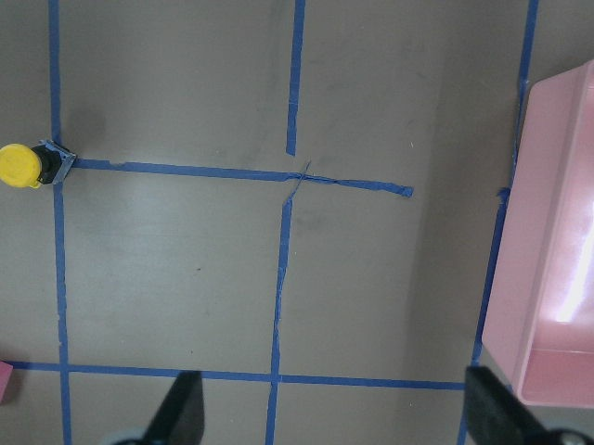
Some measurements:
Checking: how far is the spot at [3, 149] from my camera right now?
(A) 769 mm
(B) 1603 mm
(C) 369 mm
Answer:
(C) 369 mm
In this picture, how far from the camera is the spot at [285, 38]?
(A) 608 mm
(B) 429 mm
Answer:
(B) 429 mm
what is distance of the spot at [121, 276] to the camera
(A) 258 mm
(B) 474 mm
(C) 1603 mm
(D) 871 mm
Answer:
(B) 474 mm
